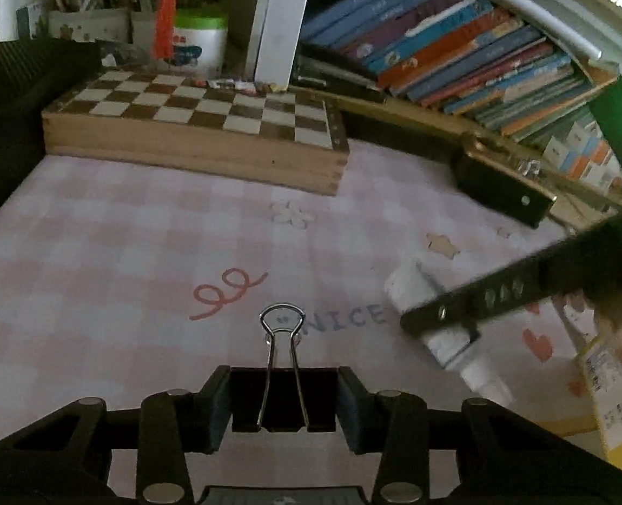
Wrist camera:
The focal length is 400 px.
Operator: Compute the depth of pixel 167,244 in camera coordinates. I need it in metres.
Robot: 0.273
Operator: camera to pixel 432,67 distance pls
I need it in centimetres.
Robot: 50.8
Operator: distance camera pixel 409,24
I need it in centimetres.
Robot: 46.8
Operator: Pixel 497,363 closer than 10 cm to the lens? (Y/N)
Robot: N.
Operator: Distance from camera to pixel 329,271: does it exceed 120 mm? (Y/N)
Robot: Y.
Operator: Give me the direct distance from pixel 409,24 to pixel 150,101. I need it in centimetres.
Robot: 35.0
